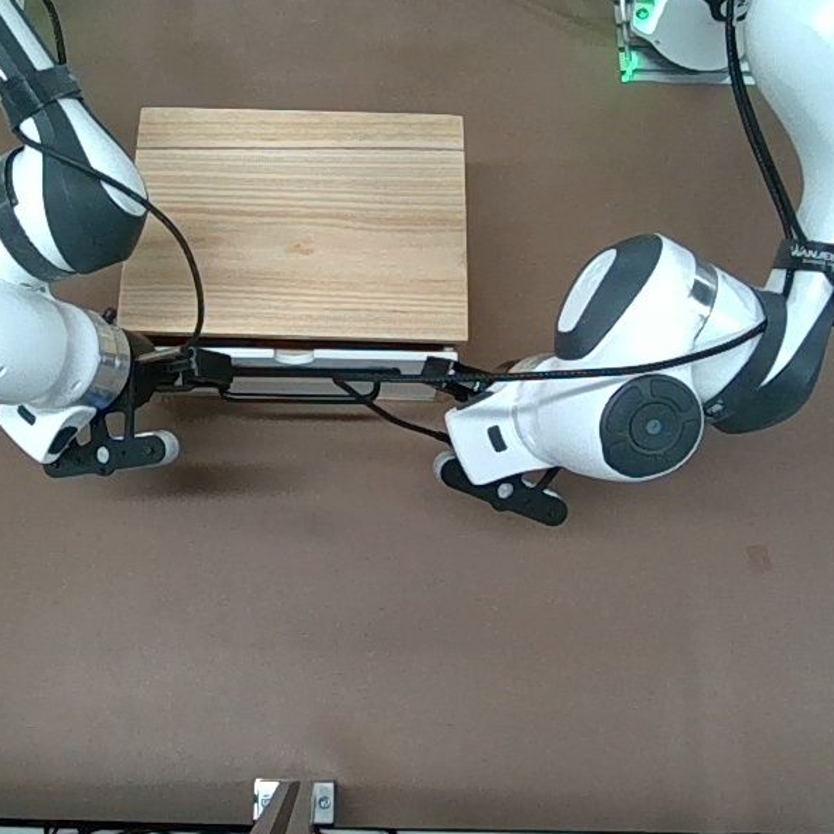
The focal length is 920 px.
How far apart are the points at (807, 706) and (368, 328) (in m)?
0.632
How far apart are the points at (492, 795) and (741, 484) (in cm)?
45.4
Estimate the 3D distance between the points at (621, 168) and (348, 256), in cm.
48.6
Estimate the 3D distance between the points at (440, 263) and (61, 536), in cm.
52.7
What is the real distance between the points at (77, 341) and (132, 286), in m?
0.227
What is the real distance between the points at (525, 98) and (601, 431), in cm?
77.8
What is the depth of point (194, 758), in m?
0.976
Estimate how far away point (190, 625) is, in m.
1.023
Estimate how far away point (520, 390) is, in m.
0.711
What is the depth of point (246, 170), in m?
0.964
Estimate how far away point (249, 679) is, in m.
1.005
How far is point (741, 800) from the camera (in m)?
0.962
